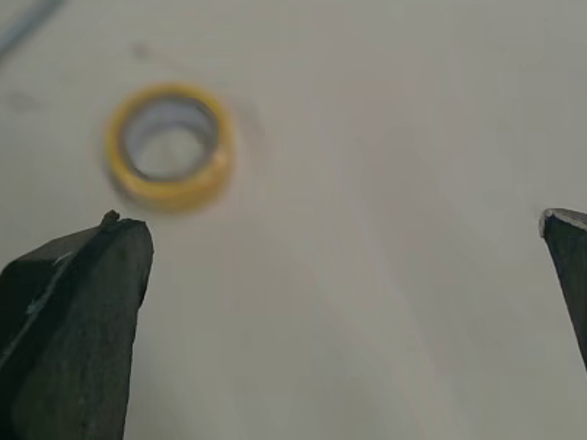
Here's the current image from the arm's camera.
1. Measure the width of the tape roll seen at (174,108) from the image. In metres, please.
0.042 metres
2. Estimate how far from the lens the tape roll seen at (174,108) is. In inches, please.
8.1 inches
